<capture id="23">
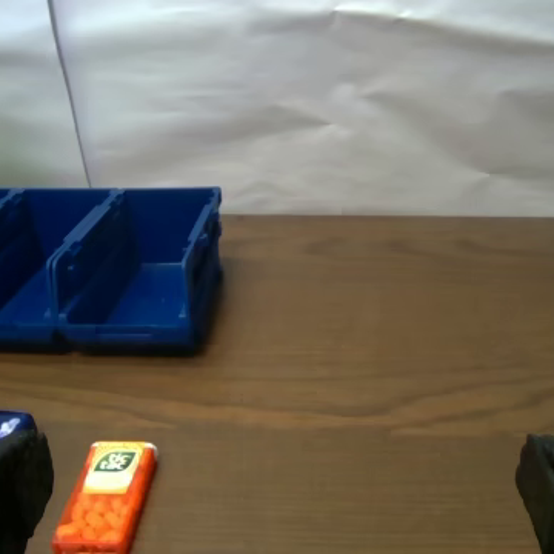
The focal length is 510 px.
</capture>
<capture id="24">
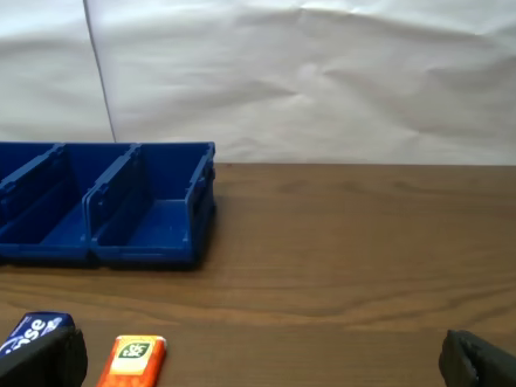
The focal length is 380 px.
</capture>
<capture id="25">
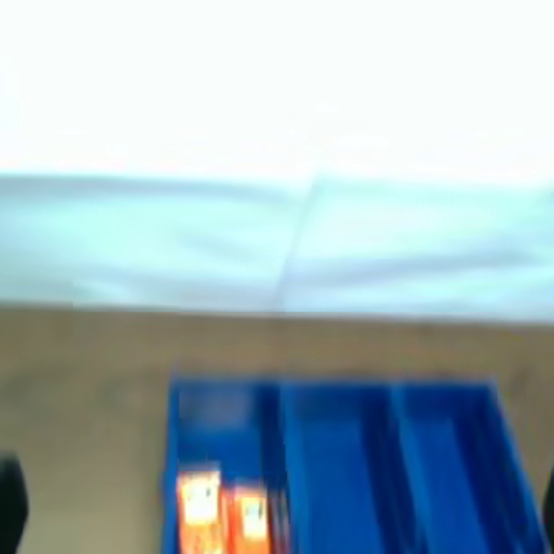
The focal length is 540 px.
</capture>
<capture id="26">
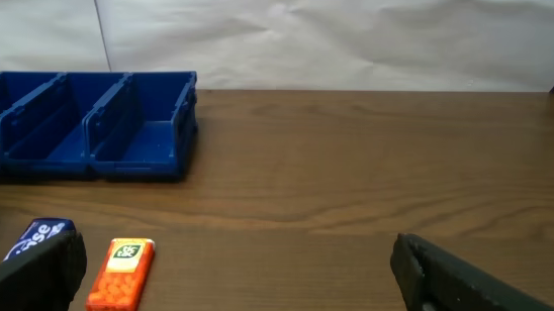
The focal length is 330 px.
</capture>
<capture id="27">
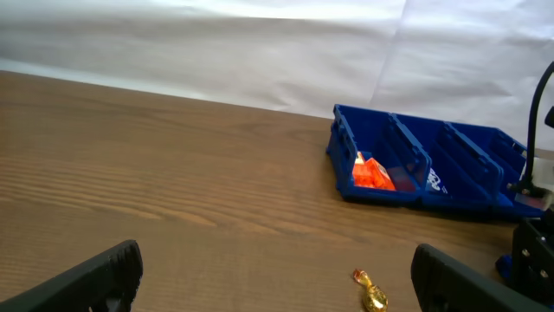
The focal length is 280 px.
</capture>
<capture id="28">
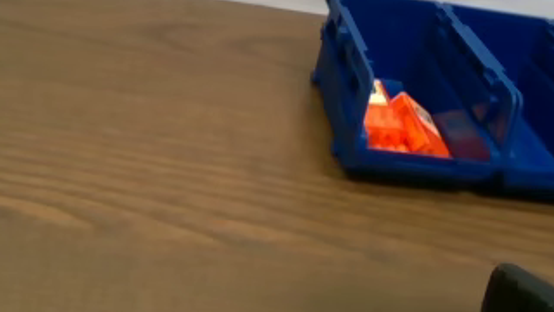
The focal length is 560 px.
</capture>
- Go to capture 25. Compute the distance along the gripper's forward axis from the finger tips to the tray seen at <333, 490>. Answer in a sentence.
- The fingertips would come level with the tray seen at <333, 490> after a forward move of 28.9 centimeters.
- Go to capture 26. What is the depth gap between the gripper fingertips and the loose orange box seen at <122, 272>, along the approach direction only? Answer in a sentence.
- Moving straight along its axis, the tool tip reaches the level of the loose orange box seen at <122, 272> after 10.3 centimeters.
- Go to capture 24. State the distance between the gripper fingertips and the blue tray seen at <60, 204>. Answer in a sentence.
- The distance separating the blue tray seen at <60, 204> from the fingertips is 44.4 centimeters.
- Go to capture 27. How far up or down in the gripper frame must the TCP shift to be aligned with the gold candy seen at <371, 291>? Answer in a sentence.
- The up/down move of the end effector in its own frame that lines it up with the gold candy seen at <371, 291> is 15.8 centimeters down.
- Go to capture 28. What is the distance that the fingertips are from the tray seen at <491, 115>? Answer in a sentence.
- The tray seen at <491, 115> sits 33.3 centimeters from the gripper's fingertips.
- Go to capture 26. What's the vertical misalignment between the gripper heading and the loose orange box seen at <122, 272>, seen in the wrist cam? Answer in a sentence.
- In the end effector frame, the vertical misalignment between the approach axis and the loose orange box seen at <122, 272> is 14.8 centimeters down.
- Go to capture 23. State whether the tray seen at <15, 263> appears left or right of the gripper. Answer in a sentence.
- To center on the tray seen at <15, 263>, the arm must translate left.
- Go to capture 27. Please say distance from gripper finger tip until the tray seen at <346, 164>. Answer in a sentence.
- The distance from the fingertips to the tray seen at <346, 164> is 30.1 centimeters.
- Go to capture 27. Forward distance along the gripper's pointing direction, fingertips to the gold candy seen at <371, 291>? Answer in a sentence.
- Ignoring sideways offset, the gold candy seen at <371, 291> is ahead of the fingertips along the gripper's axis by 11.5 centimeters.
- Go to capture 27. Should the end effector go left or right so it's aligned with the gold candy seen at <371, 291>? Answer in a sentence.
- For alignment with the gold candy seen at <371, 291>, the direction of travel is right.
